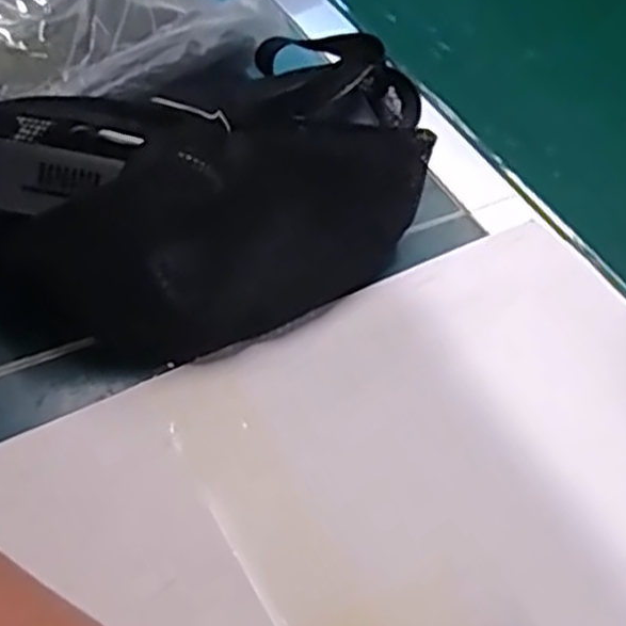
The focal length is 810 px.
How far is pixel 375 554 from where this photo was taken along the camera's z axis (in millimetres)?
353

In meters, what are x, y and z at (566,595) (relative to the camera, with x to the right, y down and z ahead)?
(0.107, 0.121, 0.351)

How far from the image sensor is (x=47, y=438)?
14.08 inches

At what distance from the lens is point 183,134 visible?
1.227ft

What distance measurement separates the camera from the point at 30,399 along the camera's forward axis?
369 mm

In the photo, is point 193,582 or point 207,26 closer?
point 193,582

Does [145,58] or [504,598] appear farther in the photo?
[145,58]

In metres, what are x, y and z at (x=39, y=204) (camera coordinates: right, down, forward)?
(-0.123, -0.048, 0.359)

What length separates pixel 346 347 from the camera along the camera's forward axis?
0.41 metres

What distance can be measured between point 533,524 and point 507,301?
12.7 cm

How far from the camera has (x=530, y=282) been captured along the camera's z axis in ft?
1.50

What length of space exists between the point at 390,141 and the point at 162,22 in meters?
0.17

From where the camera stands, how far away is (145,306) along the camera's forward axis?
1.292 ft

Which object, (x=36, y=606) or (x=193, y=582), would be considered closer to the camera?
(x=36, y=606)

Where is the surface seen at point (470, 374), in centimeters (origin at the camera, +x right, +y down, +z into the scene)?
(7.8, 3.2, 41.7)

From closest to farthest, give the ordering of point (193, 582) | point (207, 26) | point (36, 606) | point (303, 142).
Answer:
point (36, 606) → point (193, 582) → point (303, 142) → point (207, 26)

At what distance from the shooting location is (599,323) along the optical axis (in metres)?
0.45

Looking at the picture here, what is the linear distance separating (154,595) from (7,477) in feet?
0.28

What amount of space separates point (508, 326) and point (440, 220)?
84 mm

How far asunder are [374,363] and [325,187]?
100 mm

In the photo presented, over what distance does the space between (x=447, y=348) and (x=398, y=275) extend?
53 mm

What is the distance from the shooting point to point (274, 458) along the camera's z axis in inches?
14.61

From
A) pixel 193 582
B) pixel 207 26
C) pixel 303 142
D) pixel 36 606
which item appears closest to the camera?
pixel 36 606
